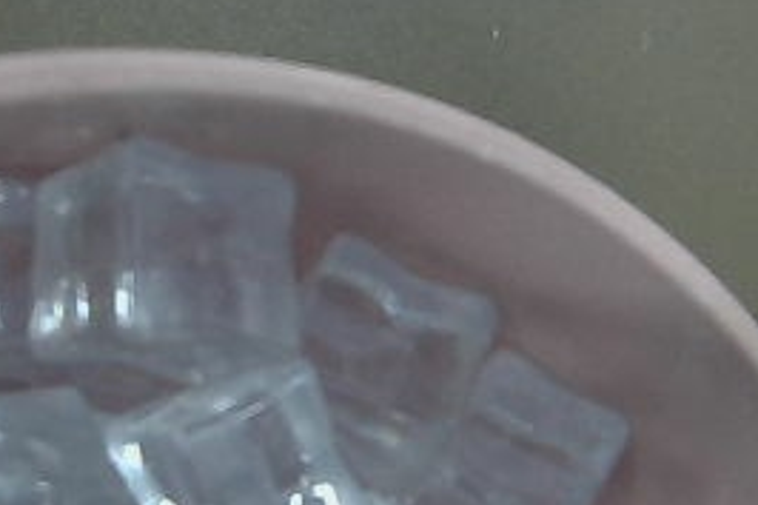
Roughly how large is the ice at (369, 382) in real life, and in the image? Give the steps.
True size: about 2.5 cm
Opposite edges: (341, 450), (415, 274)
Apparent size = sqrt((415 - 341)^2 + (450 - 274)^2) = 191 px
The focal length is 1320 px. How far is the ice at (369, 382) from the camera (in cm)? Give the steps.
Depth = focal length * true size / apparent size = 1320 * 2.5 / 191 = 17.3 cm
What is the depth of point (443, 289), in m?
0.162
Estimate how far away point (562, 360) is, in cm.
16.5
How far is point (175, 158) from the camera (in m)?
0.141
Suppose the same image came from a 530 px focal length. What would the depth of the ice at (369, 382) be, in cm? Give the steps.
Depth = focal length * true size / apparent size = 530 * 2.5 / 191 = 6.9 cm
